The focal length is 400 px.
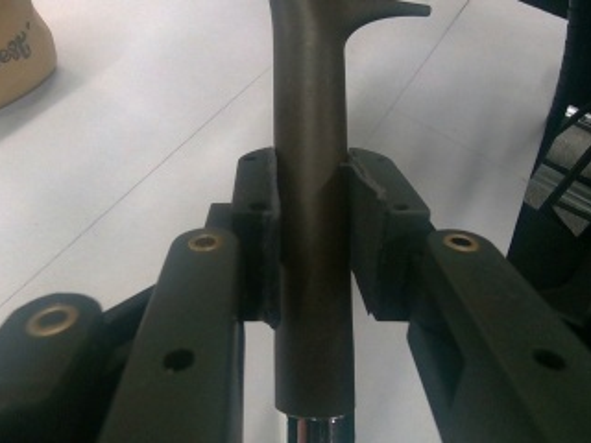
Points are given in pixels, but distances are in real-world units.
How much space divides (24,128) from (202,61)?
0.409 feet

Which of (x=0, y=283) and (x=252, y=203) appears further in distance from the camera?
(x=0, y=283)

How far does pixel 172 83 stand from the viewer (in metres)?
0.272

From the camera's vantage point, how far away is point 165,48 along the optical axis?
0.289 m

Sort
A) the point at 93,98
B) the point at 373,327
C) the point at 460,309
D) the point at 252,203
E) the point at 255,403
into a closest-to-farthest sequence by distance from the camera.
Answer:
the point at 460,309 → the point at 252,203 → the point at 255,403 → the point at 373,327 → the point at 93,98

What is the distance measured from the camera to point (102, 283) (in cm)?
19.1

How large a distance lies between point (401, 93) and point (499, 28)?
162mm

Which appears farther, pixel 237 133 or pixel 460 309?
pixel 237 133

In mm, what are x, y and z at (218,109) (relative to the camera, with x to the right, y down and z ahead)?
(-51, -74, 266)

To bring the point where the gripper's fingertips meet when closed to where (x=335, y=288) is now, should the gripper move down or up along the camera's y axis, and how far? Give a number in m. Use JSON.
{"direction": "down", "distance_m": 0.022}

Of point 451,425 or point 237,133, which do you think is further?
point 237,133

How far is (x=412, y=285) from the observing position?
86 mm

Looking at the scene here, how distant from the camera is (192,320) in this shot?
6.0 cm

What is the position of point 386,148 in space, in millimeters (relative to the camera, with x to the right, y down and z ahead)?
(62, -50, 274)

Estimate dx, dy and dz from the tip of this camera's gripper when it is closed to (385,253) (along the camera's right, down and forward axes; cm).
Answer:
(1.7, 1.1, -2.1)

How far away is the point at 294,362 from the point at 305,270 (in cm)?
2.3

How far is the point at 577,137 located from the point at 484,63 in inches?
46.12

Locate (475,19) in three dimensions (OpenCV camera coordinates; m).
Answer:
(0.173, -0.195, 0.389)

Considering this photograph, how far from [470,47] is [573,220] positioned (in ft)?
3.132

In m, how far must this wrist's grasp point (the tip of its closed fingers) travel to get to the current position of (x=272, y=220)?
0.024

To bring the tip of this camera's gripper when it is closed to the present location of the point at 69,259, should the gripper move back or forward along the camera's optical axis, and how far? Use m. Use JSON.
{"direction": "forward", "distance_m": 0.086}

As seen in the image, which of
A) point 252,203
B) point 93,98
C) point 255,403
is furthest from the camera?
point 93,98

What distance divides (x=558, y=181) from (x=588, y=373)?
51.94 inches

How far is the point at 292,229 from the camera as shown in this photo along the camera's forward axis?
10.3 centimetres

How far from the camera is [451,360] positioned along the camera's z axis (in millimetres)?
69

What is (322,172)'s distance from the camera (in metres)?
0.100

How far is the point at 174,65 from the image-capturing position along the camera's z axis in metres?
0.281
